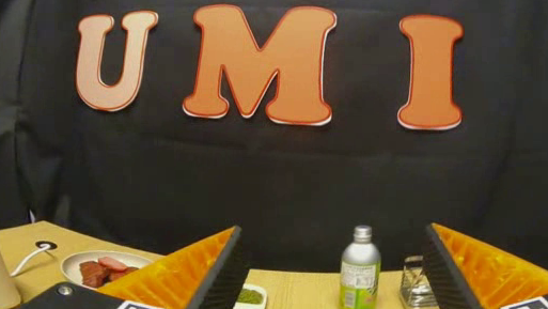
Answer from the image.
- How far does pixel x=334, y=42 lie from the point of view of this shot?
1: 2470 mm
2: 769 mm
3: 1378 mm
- 2
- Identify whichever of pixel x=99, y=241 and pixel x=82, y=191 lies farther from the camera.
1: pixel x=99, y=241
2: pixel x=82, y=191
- 2
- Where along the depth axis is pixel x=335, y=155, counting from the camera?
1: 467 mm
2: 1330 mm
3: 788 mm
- 3
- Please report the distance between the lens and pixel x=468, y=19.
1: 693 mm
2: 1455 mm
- 1
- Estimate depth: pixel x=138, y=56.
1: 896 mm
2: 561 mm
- 1
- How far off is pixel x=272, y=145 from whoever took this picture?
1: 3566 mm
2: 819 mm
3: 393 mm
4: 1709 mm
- 2
